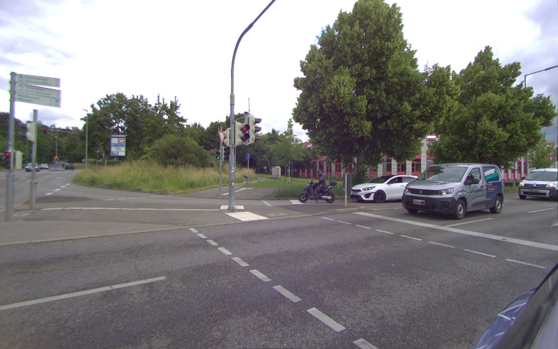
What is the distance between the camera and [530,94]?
23.8m

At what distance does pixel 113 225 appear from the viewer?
23.7ft

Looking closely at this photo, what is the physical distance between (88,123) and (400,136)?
3735cm

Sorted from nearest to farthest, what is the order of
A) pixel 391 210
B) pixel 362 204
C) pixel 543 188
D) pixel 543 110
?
pixel 391 210 < pixel 362 204 < pixel 543 188 < pixel 543 110

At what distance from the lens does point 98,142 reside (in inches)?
1799

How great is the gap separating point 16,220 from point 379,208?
11326 millimetres

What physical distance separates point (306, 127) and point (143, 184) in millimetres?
12366

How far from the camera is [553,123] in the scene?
2427cm

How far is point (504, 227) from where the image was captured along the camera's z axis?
761cm

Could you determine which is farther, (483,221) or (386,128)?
(386,128)

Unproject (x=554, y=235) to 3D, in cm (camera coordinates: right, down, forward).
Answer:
(648, 144, 670)

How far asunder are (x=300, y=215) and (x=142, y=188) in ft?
47.0

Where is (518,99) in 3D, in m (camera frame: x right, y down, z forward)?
(19.89, -5.65, 23.56)

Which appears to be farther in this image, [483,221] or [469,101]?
[469,101]

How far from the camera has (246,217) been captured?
8.62 meters

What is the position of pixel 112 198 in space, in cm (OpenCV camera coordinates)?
(-783, 126, 1389)

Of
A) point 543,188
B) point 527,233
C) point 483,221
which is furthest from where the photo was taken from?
point 543,188

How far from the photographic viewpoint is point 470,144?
970 inches

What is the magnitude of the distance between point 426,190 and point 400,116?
28.4ft

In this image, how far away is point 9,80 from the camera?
310 inches

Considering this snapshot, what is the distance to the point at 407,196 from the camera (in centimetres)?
983

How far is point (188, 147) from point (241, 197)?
12880mm

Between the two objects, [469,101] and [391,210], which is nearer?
[391,210]
